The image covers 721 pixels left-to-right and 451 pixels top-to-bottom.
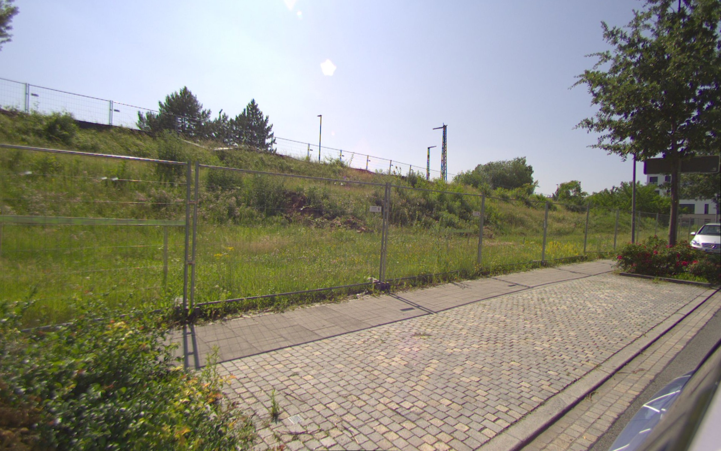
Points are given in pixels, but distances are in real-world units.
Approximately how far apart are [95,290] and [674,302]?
30.8ft

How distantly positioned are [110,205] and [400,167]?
17.6m

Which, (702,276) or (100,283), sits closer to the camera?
(100,283)

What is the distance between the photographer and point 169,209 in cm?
1252

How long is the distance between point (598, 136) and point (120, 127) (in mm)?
22732

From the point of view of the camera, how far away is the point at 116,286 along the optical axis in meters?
4.86

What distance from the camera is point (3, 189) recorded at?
1032 centimetres

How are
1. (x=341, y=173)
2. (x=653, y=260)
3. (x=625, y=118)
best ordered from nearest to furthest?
(x=653, y=260) → (x=625, y=118) → (x=341, y=173)

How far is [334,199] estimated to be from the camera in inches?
798

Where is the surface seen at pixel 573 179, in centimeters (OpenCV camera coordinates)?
(4583, -849, 7829)

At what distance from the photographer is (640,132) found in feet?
36.1

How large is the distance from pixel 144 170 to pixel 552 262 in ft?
49.7

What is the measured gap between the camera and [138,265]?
6799mm

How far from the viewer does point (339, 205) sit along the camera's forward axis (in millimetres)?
19410

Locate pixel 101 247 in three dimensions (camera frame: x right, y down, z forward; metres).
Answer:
(-5.47, 0.55, 8.02)

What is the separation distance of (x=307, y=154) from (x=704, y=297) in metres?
26.2

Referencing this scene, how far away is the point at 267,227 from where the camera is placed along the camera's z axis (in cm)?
1376

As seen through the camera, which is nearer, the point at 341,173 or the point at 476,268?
the point at 476,268

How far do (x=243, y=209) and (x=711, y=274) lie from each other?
47.9 ft

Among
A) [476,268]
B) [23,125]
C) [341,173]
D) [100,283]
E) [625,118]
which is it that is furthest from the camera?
[341,173]

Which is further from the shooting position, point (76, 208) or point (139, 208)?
point (139, 208)

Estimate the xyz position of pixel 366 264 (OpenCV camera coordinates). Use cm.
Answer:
(26, 96, 867)

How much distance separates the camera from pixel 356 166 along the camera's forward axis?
112 feet
